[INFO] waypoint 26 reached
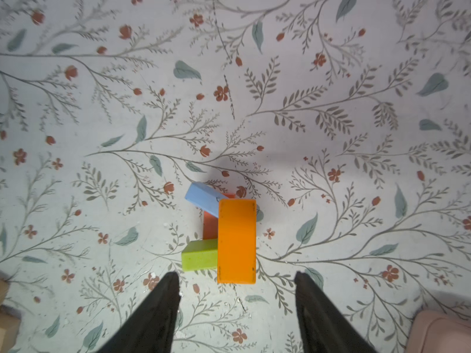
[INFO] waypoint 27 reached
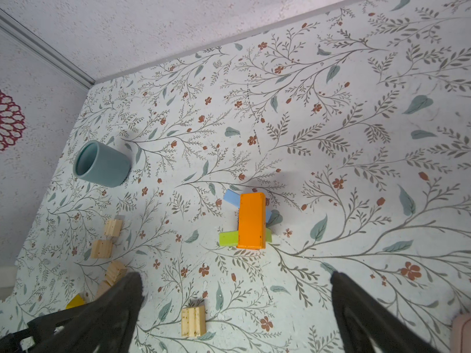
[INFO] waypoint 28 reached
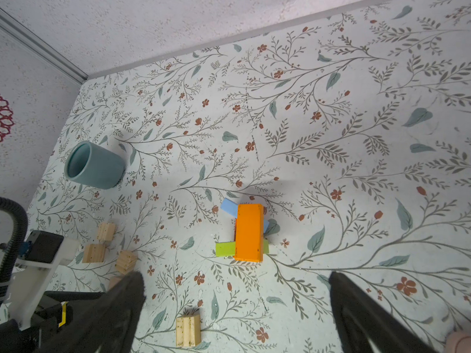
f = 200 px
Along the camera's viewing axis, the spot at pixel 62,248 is 24.9 cm out.
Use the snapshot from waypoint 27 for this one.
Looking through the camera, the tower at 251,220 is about 22.3 cm away.
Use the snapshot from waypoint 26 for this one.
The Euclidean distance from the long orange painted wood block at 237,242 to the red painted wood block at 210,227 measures 5.2 cm.
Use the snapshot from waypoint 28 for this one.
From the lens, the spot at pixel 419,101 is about 24.3 cm away.
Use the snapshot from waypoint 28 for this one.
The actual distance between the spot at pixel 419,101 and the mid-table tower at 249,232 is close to 26.3 cm.
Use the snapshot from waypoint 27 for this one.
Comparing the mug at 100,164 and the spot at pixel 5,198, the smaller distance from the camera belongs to the mug at 100,164.
